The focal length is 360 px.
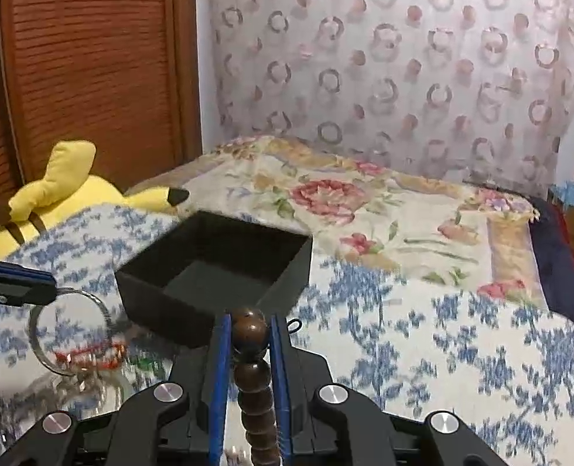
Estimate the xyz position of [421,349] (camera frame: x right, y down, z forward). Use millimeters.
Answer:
(117, 99, 285)

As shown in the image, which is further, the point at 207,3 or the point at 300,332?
the point at 207,3

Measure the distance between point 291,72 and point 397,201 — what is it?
1.268 meters

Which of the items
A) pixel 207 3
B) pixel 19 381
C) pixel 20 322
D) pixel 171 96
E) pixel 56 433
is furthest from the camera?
pixel 207 3

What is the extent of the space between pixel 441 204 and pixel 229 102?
1.645m

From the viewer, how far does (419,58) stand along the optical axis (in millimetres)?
1764

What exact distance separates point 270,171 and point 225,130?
1.230 metres

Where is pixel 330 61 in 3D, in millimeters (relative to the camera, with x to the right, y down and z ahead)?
(275, -1005, 1953)

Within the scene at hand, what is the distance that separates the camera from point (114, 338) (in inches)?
11.17

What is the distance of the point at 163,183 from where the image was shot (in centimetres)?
115.7

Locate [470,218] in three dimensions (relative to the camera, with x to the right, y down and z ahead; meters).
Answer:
(0.623, -0.048, 1.111)

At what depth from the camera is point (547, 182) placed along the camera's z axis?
5.616ft

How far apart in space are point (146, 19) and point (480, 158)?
6.069 ft

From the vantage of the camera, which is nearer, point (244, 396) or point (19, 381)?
point (244, 396)

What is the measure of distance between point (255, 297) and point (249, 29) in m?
2.154

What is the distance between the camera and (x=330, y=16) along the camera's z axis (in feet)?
5.976

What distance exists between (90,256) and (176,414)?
382mm

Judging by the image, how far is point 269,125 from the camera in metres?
2.286

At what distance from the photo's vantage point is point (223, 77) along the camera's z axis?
2234 mm

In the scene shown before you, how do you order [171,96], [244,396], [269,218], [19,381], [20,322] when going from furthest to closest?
[171,96] > [269,218] > [20,322] > [19,381] > [244,396]

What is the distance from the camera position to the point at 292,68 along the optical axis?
204.9cm

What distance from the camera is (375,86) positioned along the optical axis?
1932 millimetres
